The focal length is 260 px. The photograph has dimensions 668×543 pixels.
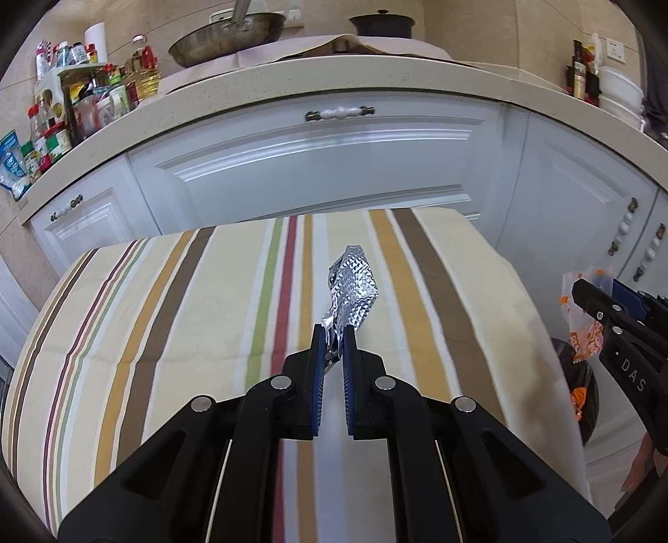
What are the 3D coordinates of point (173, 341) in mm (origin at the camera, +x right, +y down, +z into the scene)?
(-158, 70, 211)

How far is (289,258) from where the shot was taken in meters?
0.29

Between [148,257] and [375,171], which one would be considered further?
[375,171]

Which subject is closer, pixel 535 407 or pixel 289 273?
pixel 535 407

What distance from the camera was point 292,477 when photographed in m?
0.13

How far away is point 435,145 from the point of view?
1.524ft

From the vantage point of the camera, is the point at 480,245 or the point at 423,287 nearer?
the point at 423,287

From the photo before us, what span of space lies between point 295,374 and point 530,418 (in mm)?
183

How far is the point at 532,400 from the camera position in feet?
0.45

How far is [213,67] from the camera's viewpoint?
0.38m

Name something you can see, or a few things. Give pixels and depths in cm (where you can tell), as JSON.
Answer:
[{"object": "striped tablecloth", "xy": [167, 313], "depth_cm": 23.8}, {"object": "crumpled silver foil wrapper", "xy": [353, 288], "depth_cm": 14.2}, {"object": "speckled countertop", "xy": [334, 84], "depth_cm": 33.3}, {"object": "dark bin", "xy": [580, 393]}]

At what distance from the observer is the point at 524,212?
49.6 cm

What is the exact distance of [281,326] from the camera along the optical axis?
220mm

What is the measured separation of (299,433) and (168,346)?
21.1cm

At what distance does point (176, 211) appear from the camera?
16.97 inches

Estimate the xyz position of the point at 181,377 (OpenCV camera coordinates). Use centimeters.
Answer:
(-13.4, 9.4, 18.3)

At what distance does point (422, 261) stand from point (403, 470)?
0.794 feet

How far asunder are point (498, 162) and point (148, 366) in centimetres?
77.5
